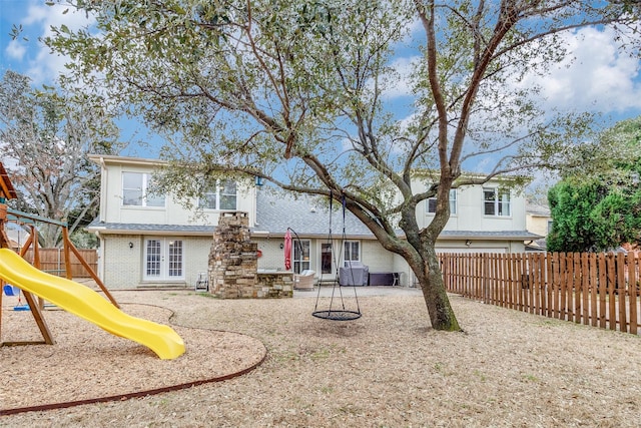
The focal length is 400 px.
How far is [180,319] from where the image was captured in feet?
28.7

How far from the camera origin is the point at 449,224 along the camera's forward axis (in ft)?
60.7

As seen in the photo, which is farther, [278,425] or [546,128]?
[546,128]

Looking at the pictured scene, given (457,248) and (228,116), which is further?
(457,248)

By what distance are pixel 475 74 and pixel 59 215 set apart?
76.7 feet

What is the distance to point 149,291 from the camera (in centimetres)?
1435

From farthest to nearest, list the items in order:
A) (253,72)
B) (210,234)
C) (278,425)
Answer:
(210,234) → (253,72) → (278,425)

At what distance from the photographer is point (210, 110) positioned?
26.6 feet

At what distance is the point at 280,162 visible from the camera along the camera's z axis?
8781 mm

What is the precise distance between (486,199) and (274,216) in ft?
32.7

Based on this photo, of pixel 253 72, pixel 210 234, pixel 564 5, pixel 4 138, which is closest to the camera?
pixel 564 5

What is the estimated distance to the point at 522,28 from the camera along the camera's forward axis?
718 centimetres

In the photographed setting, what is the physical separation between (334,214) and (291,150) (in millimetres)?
12077

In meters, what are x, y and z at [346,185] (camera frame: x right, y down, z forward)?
(0.54, -0.60, 8.50)

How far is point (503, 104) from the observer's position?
9117 millimetres

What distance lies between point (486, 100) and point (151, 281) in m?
13.2

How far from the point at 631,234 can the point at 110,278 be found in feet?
67.2

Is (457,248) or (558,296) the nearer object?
(558,296)

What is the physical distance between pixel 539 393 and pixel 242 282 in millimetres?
9681

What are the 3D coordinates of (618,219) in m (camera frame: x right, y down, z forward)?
(12.10, 0.20, 16.23)

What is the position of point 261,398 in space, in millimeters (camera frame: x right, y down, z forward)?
(-613, 1929, 4184)

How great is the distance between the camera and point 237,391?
4375mm

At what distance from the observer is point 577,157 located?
8.48m
